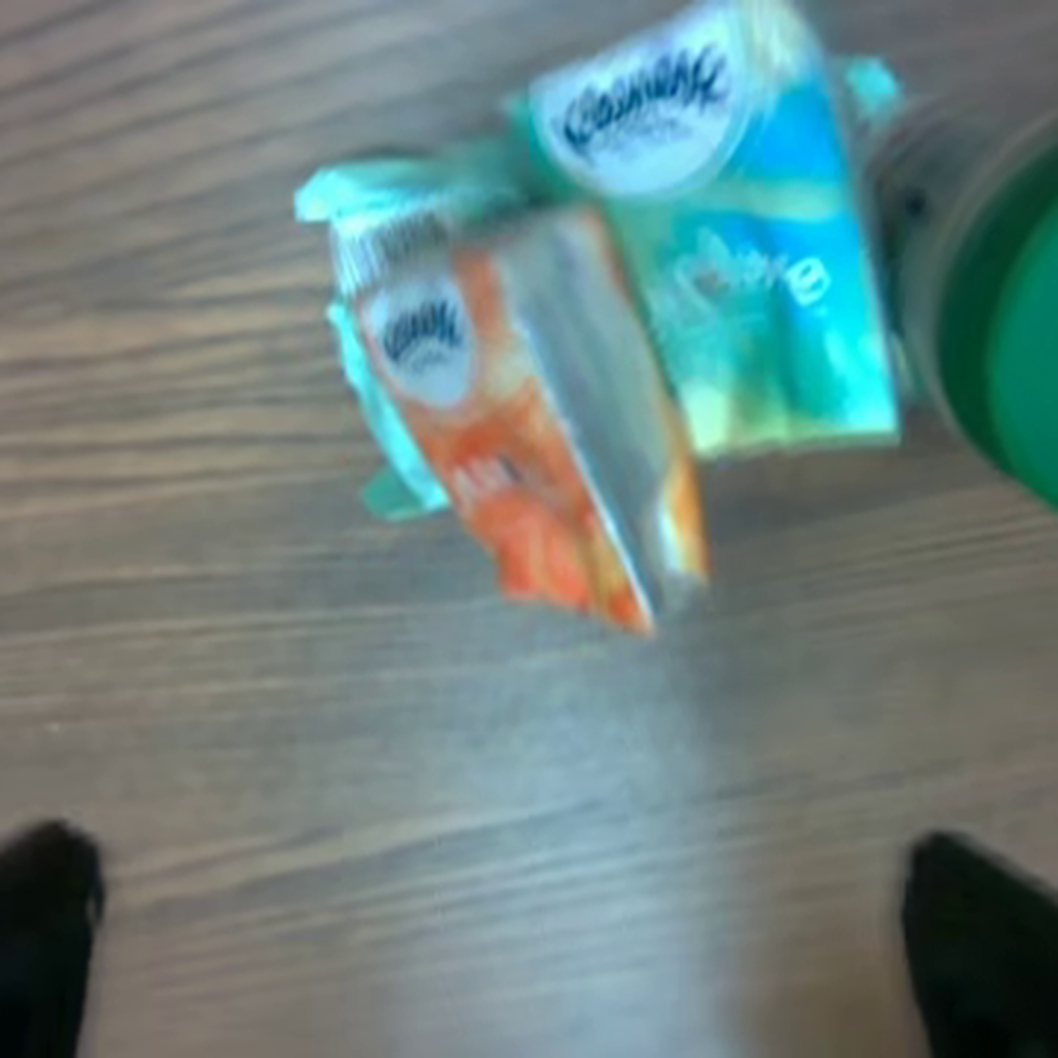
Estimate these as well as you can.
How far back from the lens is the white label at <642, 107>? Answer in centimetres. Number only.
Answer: 14.7
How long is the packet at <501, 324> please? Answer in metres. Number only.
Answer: 0.072
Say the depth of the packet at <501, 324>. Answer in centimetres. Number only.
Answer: 15.1
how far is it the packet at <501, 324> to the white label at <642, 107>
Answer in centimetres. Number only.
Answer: 4.0
